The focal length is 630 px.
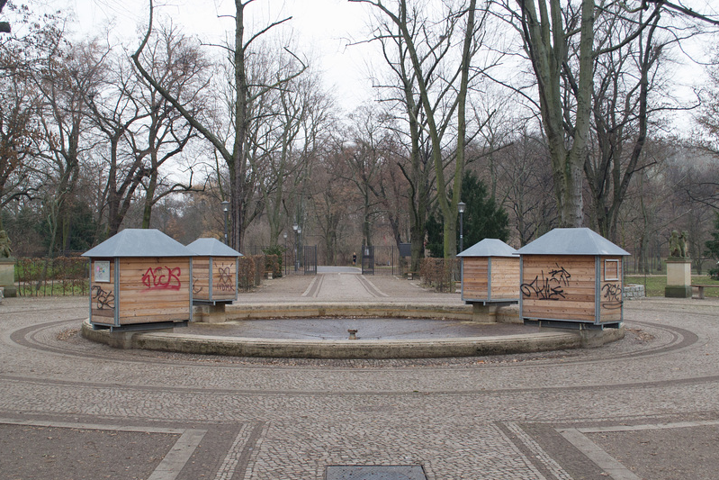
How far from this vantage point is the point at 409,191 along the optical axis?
43824 mm

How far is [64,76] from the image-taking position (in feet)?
95.3

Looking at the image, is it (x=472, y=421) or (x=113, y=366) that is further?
(x=113, y=366)

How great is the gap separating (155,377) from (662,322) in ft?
37.1

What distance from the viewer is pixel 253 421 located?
18.7 feet

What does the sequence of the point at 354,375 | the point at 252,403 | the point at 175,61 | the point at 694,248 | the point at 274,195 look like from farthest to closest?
the point at 694,248 > the point at 274,195 > the point at 175,61 > the point at 354,375 > the point at 252,403

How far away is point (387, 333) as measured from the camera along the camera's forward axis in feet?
38.4

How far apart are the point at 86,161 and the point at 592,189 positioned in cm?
3067

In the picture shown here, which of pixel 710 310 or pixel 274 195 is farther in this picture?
pixel 274 195

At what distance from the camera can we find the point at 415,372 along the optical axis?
8.17m

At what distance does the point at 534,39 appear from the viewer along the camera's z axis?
52.6 ft

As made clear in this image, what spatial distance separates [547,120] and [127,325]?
11.3m

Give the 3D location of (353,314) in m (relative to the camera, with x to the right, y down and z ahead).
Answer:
(-0.15, 1.73, 14.51)

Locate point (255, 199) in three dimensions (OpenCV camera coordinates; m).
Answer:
(-7.46, -2.88, 44.78)

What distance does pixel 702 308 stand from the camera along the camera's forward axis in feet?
59.4

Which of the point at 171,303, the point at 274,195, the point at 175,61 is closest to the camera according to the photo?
the point at 171,303

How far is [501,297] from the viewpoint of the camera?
13.5 metres

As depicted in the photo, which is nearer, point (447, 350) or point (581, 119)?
point (447, 350)

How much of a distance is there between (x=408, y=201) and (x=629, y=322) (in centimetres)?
3681

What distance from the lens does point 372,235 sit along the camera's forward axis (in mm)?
70812

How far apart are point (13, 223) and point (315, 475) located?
50.9 metres

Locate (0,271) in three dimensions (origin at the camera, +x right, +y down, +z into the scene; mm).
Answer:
(-12960, 1139, 22407)

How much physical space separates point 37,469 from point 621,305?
9379mm
